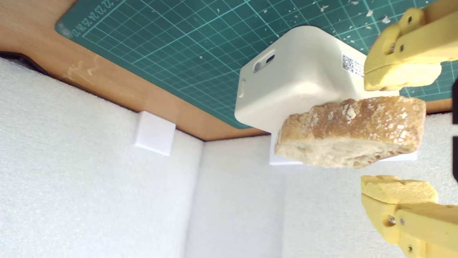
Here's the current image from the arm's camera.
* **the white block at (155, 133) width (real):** 7.5 centimetres
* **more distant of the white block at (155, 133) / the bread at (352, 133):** the white block
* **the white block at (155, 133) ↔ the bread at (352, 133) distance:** 38.3 centimetres
